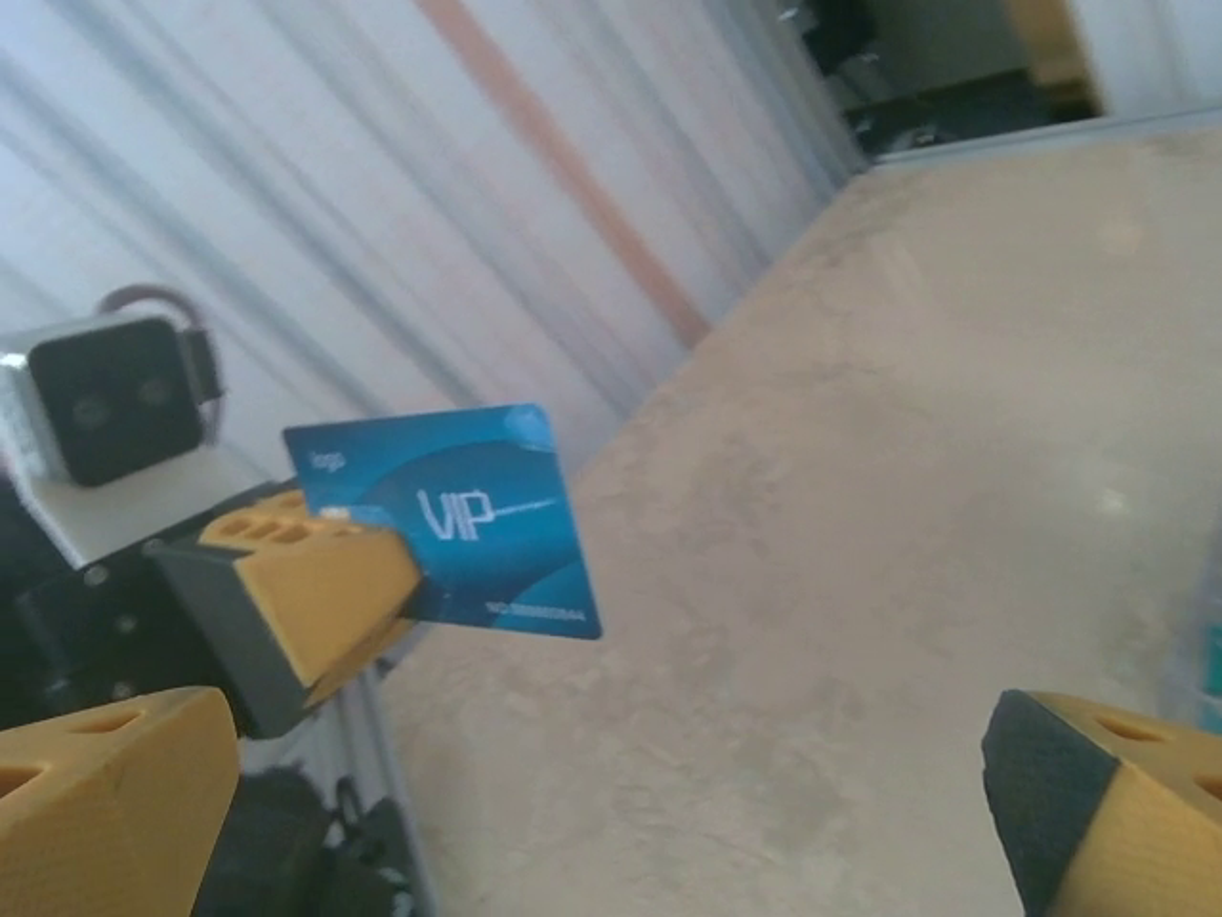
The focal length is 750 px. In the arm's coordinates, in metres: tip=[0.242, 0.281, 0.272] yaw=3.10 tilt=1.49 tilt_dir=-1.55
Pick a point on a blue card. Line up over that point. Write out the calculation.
Blue card: at (468, 482)
Where the gripper would land: below the image
Offset right in the image: about -0.034 m
Offset up in the image: about 0.075 m
Image right, in the arm's axes = (cos(yaw), sin(yaw)) = (cos(3.10), sin(3.10)) = (-0.999, 0.042)
Image up, in the arm's axes = (-sin(yaw), cos(yaw)) = (-0.042, -0.999)
Move = offset right * image right + offset up * image up = -0.034 * (-0.999, 0.042) + 0.075 * (-0.042, -0.999) = (0.031, -0.076) m
New position = tip + move = (0.242, 0.281) + (0.031, -0.076) = (0.273, 0.205) m
Distance to move = sqrt(0.031^2 + (-0.076)^2) = 0.082 m
Lined up before the move (within 0.02 m)? 0.082 >= 0.02, so no
